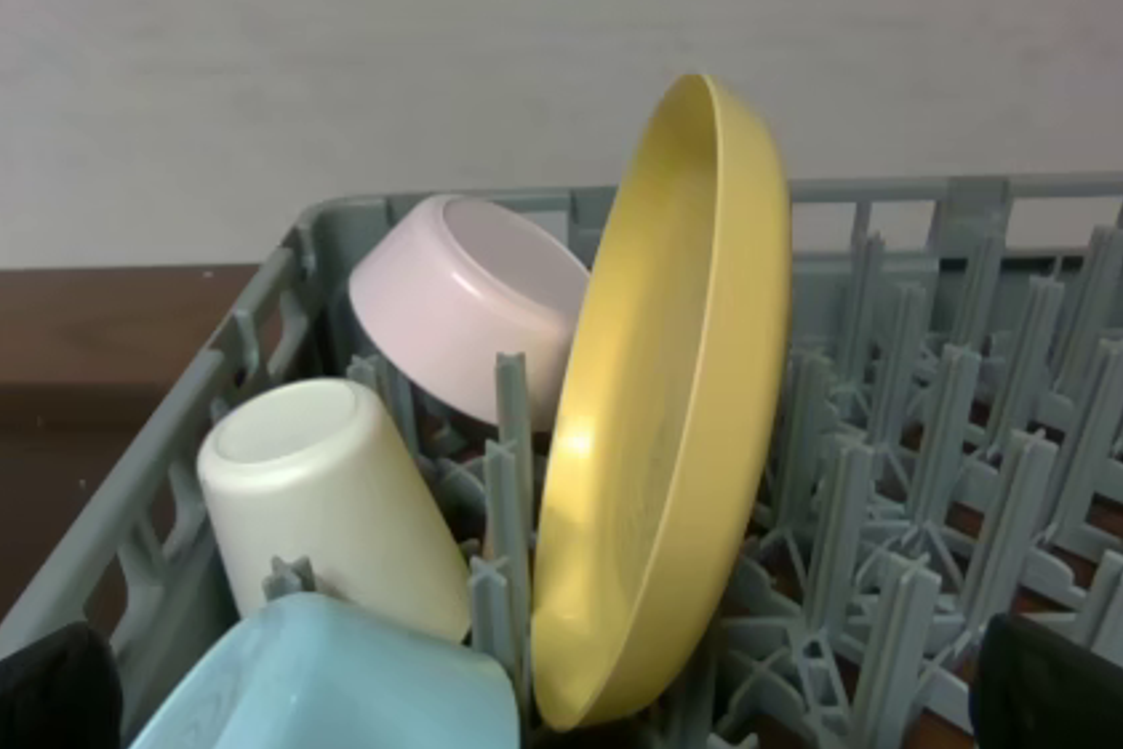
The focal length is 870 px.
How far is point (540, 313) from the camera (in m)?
0.339
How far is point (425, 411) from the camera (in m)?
0.378
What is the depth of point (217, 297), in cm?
58.7
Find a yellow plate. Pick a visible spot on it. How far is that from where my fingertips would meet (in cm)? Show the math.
Where the fingertips would meet: at (526, 697), depth ≈ 9.5 cm
Yellow plate: at (670, 278), depth ≈ 29.2 cm
Ahead = object depth - fingertip depth = 29.2 - 9.5 = 19.7 cm
Right of the fingertips ≈ 4.8 cm
Down from the fingertips ≈ -6.9 cm
Straight-line distance = √(ahead² + right² + down²) = √(19.7² + 4.8² + (-6.9)²) = 21.4 cm
